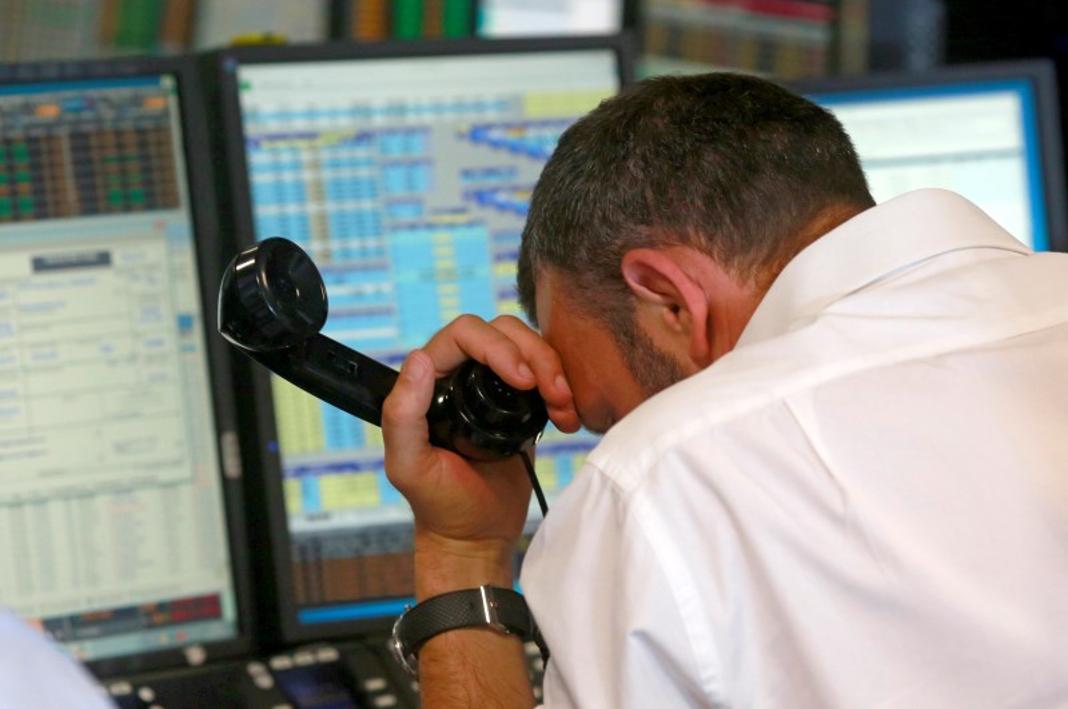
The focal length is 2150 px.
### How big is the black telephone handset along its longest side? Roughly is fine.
~0.19 m

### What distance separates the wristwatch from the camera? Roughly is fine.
~1.16 m

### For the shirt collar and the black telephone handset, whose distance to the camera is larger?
The black telephone handset

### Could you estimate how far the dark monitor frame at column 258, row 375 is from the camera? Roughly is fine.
~1.33 m

